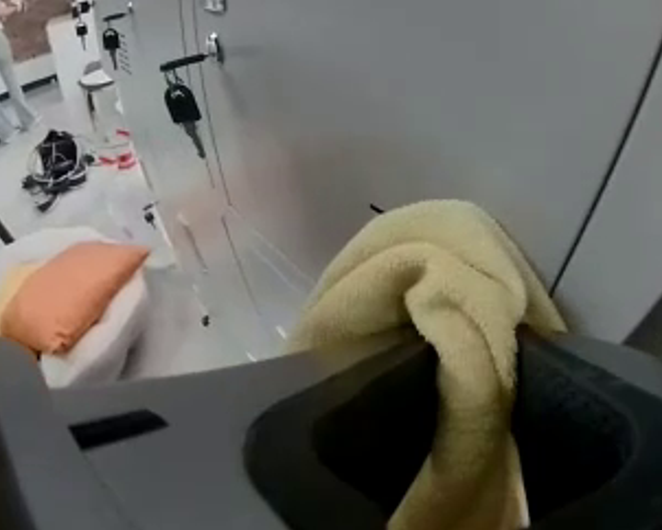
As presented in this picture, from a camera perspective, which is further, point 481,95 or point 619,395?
point 481,95

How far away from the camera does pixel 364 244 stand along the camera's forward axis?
0.377ft

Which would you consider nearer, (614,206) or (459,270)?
(614,206)

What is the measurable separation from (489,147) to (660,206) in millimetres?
50

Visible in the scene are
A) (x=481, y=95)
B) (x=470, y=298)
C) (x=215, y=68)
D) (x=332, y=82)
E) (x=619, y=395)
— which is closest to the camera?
(x=619, y=395)

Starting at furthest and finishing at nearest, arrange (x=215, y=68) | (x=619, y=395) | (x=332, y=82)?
1. (x=215, y=68)
2. (x=332, y=82)
3. (x=619, y=395)

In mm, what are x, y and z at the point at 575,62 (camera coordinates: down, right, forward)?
(-44, 52, 50)

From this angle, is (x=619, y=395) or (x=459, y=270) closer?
(x=619, y=395)

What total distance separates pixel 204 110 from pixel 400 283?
8.70 inches

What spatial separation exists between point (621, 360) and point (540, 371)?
0.022 meters

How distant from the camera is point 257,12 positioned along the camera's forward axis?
13.8cm

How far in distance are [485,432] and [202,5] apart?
10.46 inches

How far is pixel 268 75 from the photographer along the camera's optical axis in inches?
6.09

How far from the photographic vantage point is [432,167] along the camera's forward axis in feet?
0.339

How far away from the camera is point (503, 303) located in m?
0.094

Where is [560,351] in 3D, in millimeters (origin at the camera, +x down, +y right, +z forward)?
(27, 57, 75)

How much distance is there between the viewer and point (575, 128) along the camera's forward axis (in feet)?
0.193

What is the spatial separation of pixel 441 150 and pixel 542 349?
0.222 feet

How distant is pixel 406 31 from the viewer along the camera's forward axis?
0.267 feet

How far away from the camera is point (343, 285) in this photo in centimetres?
11.5

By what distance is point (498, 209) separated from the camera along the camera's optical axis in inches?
3.73

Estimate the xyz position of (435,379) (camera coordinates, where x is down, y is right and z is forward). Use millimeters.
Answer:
(37, 30, 104)

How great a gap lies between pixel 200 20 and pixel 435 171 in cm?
20.0
